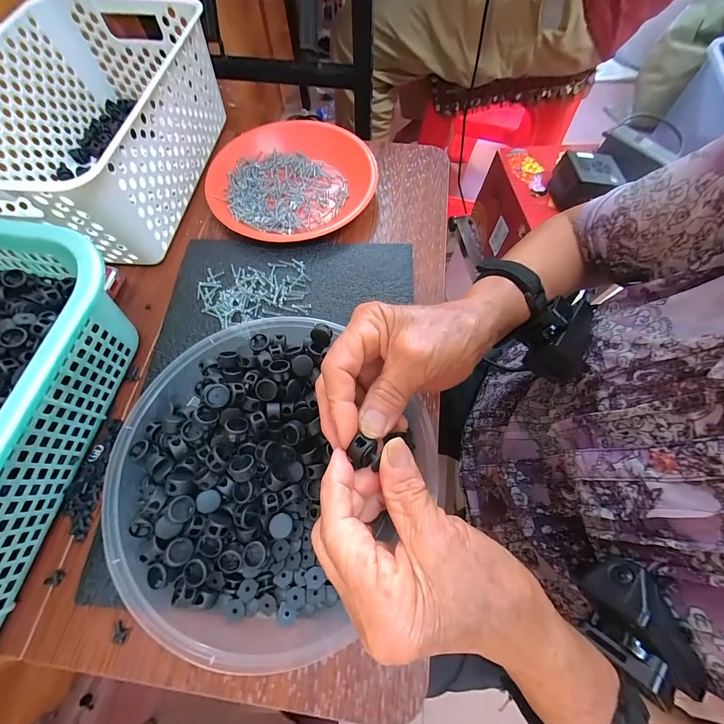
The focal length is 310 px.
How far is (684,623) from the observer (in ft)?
0.581

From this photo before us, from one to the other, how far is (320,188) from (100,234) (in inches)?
9.21

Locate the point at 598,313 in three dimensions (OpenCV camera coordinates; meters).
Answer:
(0.206, -0.042, 0.274)

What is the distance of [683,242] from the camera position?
20.7 centimetres

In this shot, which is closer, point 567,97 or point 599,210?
point 599,210

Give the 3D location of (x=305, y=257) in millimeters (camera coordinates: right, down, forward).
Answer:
(-61, -113, 341)

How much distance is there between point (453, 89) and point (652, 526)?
79.4 centimetres

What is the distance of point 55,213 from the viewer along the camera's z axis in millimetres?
272

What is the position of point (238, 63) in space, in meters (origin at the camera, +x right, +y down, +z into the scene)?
(-0.209, -0.506, 0.533)

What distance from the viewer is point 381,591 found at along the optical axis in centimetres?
12.5

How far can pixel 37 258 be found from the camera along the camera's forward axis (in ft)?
0.848

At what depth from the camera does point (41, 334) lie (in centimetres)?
24.0

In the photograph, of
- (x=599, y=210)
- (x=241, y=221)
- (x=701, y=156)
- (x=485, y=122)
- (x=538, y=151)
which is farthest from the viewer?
(x=485, y=122)

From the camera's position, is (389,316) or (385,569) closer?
(385,569)

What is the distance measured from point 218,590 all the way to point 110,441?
0.159 metres

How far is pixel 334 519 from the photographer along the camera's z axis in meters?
0.144

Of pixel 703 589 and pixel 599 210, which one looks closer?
pixel 703 589

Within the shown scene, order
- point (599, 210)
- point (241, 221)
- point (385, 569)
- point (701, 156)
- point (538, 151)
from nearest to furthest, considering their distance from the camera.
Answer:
point (385, 569), point (701, 156), point (599, 210), point (241, 221), point (538, 151)

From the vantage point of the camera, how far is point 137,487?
9.44 inches

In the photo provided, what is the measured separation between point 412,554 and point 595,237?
28.1 cm

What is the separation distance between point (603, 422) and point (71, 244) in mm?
411

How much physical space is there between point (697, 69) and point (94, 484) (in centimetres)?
184.6

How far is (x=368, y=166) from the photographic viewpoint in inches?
14.58
